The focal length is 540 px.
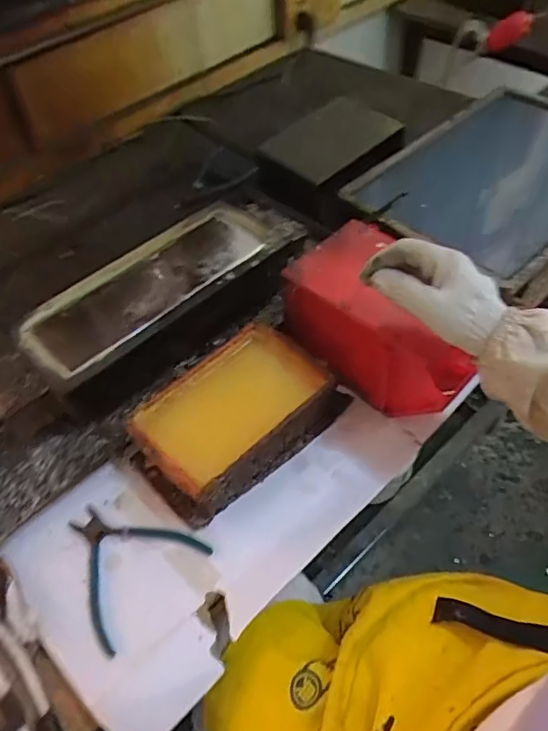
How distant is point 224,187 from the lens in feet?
3.022

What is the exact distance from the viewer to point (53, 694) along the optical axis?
0.490 m

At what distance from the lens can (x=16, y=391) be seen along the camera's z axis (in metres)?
0.600

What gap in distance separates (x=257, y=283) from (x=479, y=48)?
106.3cm

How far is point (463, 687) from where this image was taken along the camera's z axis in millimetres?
437

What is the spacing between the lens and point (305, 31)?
4.349 ft

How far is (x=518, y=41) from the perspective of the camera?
1.253 m

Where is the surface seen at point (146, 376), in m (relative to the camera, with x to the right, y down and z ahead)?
(-0.168, 0.014, 0.717)

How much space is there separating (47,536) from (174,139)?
2.649ft

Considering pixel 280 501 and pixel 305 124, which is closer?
pixel 280 501

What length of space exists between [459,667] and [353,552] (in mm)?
694

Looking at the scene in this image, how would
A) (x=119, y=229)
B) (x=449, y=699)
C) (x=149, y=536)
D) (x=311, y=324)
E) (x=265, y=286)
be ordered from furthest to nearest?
(x=119, y=229) → (x=265, y=286) → (x=311, y=324) → (x=149, y=536) → (x=449, y=699)

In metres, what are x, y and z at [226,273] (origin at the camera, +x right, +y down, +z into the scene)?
(-0.060, -0.116, 0.684)

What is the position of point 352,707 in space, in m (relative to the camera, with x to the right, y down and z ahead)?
(0.065, 0.284, 0.452)

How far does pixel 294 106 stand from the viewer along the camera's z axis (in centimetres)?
104.5

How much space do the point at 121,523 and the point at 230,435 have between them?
5.93 inches

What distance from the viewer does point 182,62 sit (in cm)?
108.8

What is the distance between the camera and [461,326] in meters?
0.454

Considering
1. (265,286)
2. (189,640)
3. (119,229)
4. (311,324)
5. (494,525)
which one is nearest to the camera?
(189,640)

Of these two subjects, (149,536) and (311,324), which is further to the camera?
(311,324)

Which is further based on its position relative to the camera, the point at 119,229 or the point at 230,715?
the point at 119,229

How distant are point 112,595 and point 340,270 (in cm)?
41.3

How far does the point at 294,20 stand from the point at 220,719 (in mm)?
1369
